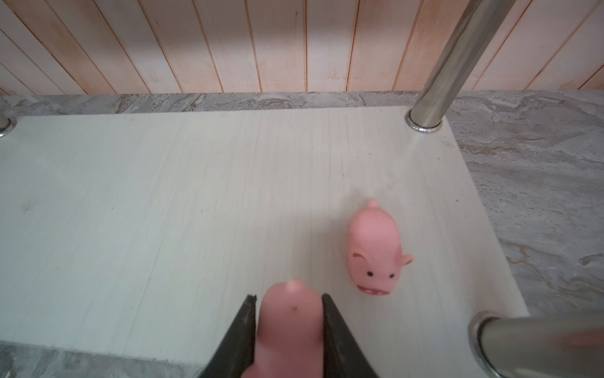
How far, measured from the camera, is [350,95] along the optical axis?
32.6 cm

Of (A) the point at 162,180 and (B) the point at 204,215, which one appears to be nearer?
(B) the point at 204,215

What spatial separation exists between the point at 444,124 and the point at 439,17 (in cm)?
16.1

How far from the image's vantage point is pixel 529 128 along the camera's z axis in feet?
0.854

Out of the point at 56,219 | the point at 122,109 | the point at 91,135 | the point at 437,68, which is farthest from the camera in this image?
the point at 122,109

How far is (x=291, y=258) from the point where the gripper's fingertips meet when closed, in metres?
0.052

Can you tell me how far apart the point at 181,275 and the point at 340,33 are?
322 millimetres

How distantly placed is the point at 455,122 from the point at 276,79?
265mm

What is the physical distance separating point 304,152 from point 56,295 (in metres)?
0.212

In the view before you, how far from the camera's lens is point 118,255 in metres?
0.161

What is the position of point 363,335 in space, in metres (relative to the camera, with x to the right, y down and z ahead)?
(0.043, 0.081, 0.123)

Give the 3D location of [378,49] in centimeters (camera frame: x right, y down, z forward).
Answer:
(12.4, -17.8, 29.5)

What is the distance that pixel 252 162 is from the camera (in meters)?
0.193

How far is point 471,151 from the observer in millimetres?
250

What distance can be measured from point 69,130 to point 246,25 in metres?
0.250

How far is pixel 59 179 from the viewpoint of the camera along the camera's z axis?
20.7 cm

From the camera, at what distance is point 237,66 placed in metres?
0.344

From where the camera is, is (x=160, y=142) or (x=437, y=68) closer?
(x=437, y=68)

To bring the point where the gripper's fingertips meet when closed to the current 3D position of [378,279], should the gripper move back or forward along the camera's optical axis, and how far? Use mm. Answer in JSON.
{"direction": "forward", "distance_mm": 22}

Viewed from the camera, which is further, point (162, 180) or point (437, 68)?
point (162, 180)

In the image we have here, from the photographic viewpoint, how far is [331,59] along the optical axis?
1.028 ft

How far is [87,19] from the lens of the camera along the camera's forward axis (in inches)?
12.67

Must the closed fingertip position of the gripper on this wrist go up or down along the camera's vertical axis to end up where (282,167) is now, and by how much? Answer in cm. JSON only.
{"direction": "up", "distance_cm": 6.7}

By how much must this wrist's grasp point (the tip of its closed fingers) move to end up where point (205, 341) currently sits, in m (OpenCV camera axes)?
(-0.052, 0.038, 0.034)

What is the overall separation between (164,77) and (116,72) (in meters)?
0.092

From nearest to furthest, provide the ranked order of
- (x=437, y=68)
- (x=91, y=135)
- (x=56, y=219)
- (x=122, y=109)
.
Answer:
(x=437, y=68) → (x=56, y=219) → (x=91, y=135) → (x=122, y=109)

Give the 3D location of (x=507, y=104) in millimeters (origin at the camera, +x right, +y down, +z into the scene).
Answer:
(291, -102, 281)
